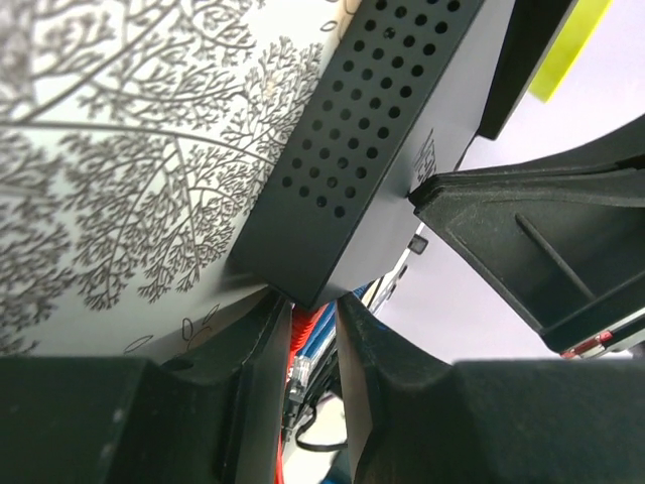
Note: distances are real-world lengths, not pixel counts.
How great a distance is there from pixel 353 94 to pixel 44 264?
0.07m

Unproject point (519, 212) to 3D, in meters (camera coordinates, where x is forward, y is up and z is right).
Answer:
(0.136, 0.012, 0.071)

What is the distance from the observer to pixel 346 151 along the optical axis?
90mm

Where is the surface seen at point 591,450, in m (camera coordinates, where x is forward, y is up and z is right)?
(0.028, -0.015, 0.020)

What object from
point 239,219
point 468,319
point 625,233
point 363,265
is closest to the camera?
point 239,219

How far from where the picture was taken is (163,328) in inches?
3.57

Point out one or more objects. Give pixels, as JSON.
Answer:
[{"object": "blue lead", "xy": [316, 340]}]

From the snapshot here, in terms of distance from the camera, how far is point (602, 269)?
0.15 metres

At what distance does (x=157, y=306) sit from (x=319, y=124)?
5.4cm

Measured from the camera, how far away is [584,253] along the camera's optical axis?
0.15 meters

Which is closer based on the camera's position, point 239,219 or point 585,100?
point 239,219

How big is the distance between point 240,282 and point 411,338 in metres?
0.71

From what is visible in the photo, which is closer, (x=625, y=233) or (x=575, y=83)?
(x=625, y=233)

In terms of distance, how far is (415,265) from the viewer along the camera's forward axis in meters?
0.72

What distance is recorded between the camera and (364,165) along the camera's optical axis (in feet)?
0.29

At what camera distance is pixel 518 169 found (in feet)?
0.45

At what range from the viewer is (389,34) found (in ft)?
0.29

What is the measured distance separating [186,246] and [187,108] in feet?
0.10
